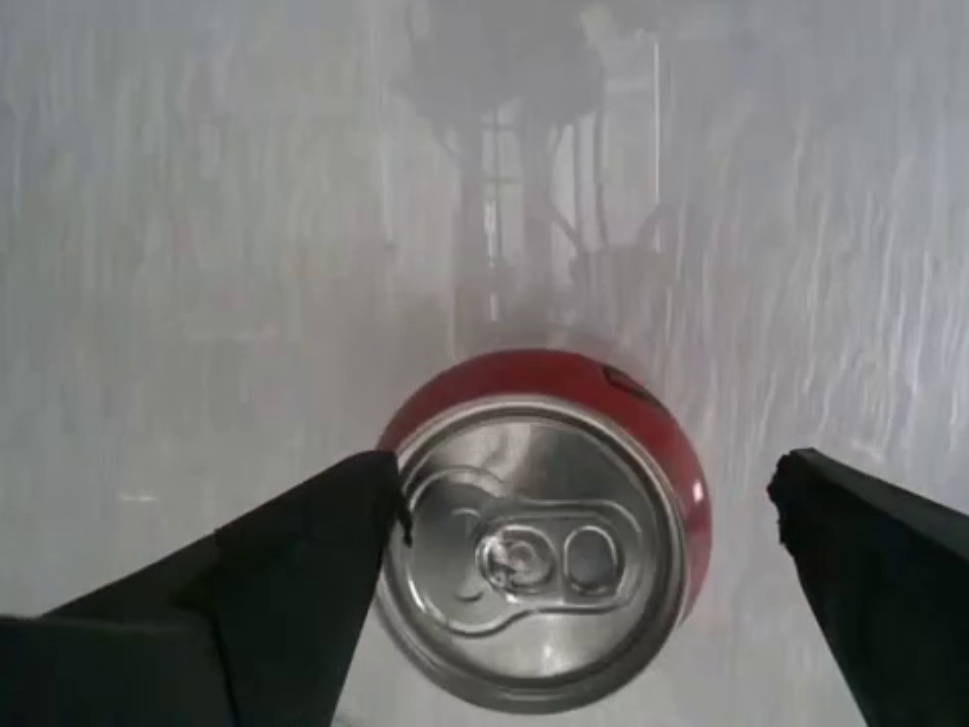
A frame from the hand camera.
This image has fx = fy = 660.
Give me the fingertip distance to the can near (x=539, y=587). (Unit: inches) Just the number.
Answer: 0.9
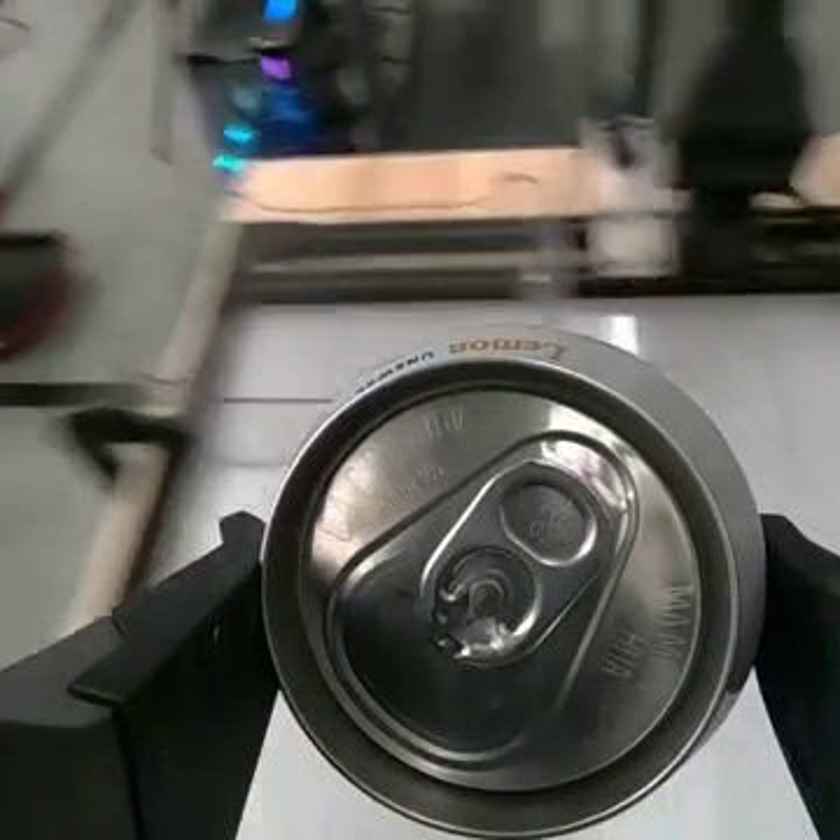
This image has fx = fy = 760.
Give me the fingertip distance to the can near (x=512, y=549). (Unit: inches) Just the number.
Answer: 0.9
